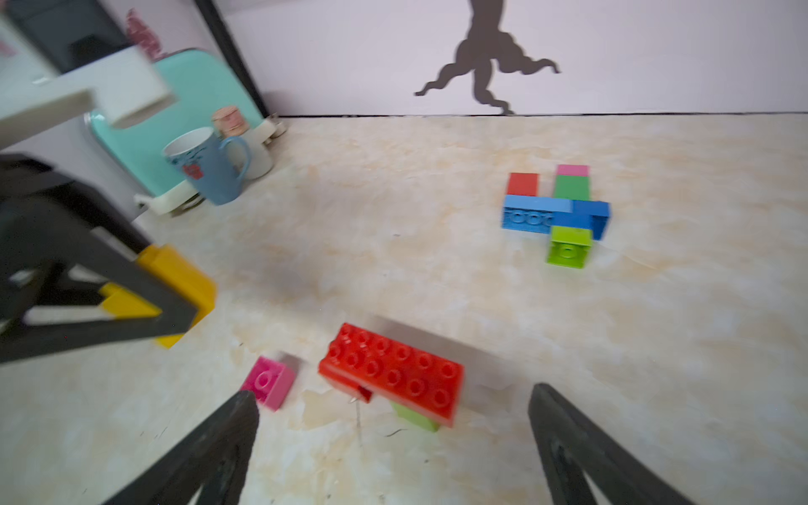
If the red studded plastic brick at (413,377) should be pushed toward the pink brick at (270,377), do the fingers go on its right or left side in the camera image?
Right
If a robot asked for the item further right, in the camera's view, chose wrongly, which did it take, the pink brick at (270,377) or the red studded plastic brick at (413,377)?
The pink brick
